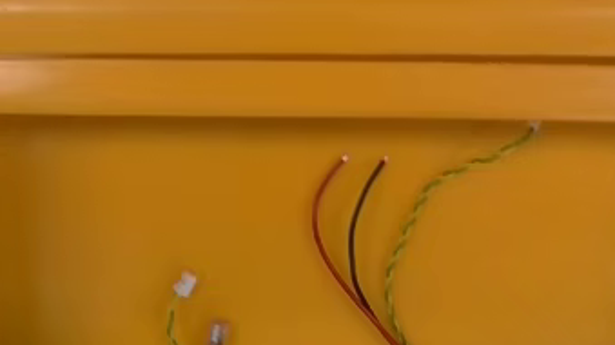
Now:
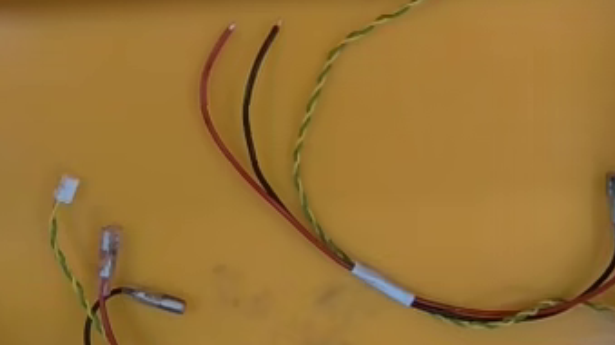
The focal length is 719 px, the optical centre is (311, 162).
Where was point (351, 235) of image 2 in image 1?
out of view
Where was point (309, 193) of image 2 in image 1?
[397, 306]
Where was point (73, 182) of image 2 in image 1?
[192, 278]
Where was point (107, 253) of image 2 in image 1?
[215, 344]
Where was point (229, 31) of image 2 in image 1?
[342, 161]
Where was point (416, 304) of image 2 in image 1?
out of view
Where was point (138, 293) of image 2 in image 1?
out of view
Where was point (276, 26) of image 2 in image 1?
[383, 160]
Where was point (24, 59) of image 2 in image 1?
[166, 171]
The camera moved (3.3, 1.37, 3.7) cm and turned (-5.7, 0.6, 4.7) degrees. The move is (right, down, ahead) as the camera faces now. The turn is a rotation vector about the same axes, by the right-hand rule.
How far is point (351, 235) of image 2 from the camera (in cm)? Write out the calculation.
In image 1: out of view, so can't triangulate
Depth by eye ≈ 24.0 cm
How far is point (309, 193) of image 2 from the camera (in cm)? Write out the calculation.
In image 1: (397, 306)
Lens distortion: small
Corrected for the turn = (397, 306) rotated by (5.7, -0.6, -4.7) degrees = (397, 226)
Disparity in x = 397 - 309 = 88 px
Pixels from centre = 397 - 311 = 86 px
Depth = (focal length × move right - pixels from centre × move ahead) / disparity = (719 × 3.3 - 86 × 3.7) / 88 = (2372.7 - 318.2) / 88 = 2054.5 / 88 = 23.3 cm
